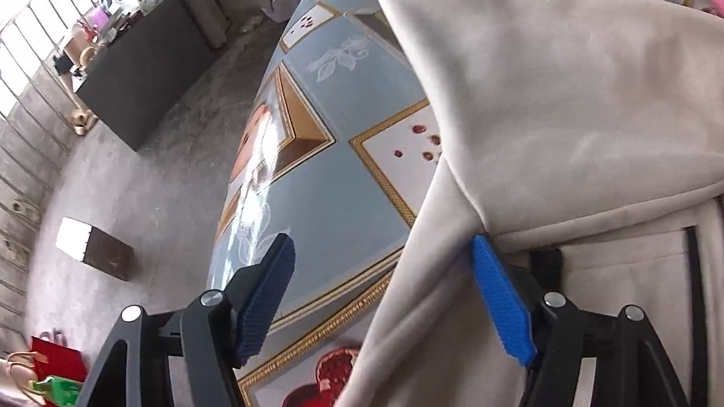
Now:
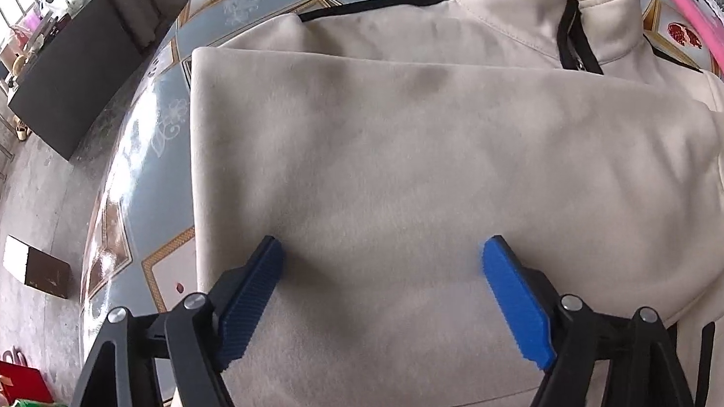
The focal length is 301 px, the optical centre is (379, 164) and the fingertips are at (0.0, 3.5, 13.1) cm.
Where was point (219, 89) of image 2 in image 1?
[416, 11]
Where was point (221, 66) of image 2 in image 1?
out of view
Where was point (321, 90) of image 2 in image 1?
[495, 9]
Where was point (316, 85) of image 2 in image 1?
[490, 6]
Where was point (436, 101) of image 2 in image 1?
[574, 17]
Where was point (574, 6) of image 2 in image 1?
out of view
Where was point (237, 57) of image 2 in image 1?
out of view
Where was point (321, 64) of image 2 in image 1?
out of view
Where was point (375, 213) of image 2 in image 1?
[554, 85]
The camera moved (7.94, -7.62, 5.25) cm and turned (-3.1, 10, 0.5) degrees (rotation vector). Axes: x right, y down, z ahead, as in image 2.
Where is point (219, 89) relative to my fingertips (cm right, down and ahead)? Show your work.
Same point in image 1: (416, 11)
Lens distortion: too large to triangulate
Estimated depth ≈ 14.3 cm
Right of the camera ≈ -8.7 cm
Down from the camera ≈ -4.1 cm
From the fingertips = (right, down, depth) − fingertips = (-8.7, -4.1, 14.3) − (0.0, 3.5, 13.1) = (-8.7, -7.6, 1.2) cm
If I closed now, would that point be between the fingertips? no
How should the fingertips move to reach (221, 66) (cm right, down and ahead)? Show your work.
Same point in image 1: out of view, so can't triangulate
Estimated depth ≈ 14.9 cm
Right of the camera ≈ -9.0 cm
Down from the camera ≈ -5.7 cm
From the fingertips = (right, down, depth) − fingertips = (-9.0, -5.7, 14.9) − (0.0, 3.5, 13.1) = (-9.0, -9.2, 1.8) cm
If I closed now, would that point be between the fingertips? no
